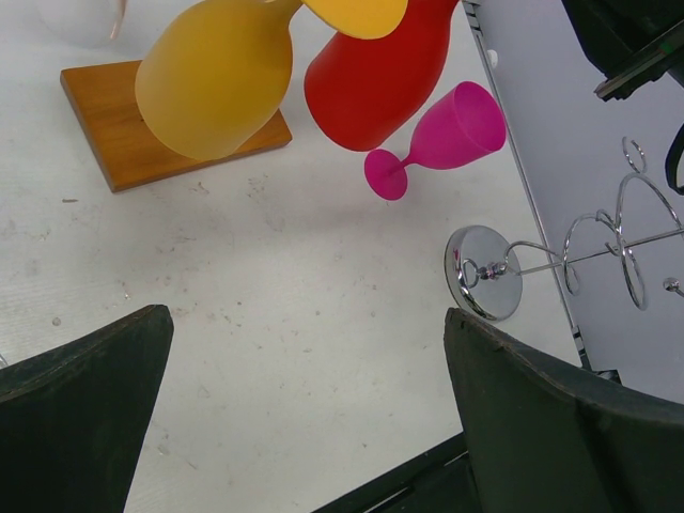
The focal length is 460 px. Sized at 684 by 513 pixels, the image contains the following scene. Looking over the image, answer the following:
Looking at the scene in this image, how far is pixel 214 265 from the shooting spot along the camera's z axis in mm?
470

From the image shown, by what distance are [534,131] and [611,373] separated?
457 millimetres

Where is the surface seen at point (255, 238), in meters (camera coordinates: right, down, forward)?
(-0.095, -0.019, 0.505)

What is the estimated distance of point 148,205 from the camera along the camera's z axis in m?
0.447

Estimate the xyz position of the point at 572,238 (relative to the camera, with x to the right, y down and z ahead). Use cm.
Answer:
(41.9, -3.2, 85.8)

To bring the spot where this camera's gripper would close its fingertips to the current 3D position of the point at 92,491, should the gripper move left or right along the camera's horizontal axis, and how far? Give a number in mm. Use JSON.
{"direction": "left", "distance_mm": 43}

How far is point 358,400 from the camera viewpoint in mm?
525

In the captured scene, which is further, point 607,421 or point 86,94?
point 86,94

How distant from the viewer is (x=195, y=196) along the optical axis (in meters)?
0.478

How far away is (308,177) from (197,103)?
311 mm

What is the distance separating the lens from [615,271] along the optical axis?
31.68 inches

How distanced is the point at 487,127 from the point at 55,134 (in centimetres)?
45.1

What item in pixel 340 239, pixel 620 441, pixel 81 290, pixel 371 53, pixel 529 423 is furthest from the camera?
pixel 340 239

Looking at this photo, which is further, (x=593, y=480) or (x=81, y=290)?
(x=81, y=290)

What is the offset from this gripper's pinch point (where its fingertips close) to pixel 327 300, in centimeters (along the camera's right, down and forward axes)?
(-0.6, 3.3, 38.8)

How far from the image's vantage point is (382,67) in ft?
1.016

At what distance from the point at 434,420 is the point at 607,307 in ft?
1.445

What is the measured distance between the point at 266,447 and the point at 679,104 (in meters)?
0.754

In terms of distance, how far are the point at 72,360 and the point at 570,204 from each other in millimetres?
894

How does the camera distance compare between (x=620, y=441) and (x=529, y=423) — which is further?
(x=529, y=423)

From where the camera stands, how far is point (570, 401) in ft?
0.249

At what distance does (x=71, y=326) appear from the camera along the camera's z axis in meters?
0.384

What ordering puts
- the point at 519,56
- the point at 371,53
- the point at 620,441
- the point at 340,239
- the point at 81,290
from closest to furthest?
1. the point at 620,441
2. the point at 371,53
3. the point at 81,290
4. the point at 340,239
5. the point at 519,56

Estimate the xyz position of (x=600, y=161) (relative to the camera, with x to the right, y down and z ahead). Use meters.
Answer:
(0.437, -0.160, 0.799)

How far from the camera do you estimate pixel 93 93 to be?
0.426 meters

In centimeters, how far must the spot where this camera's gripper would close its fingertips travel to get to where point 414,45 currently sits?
22.3

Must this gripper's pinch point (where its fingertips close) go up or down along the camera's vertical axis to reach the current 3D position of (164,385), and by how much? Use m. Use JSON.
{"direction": "down", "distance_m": 0.099}
